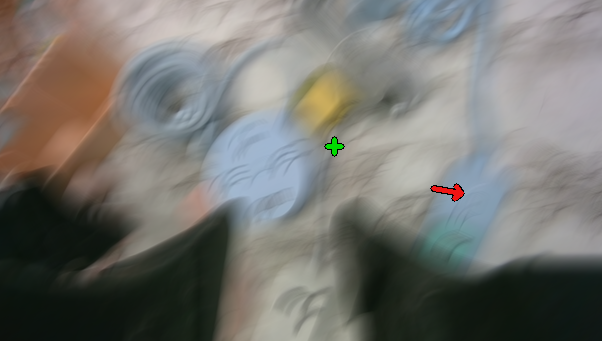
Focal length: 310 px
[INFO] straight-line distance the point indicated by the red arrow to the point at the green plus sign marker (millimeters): 120
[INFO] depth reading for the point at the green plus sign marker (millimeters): 302
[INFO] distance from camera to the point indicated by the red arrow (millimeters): 242
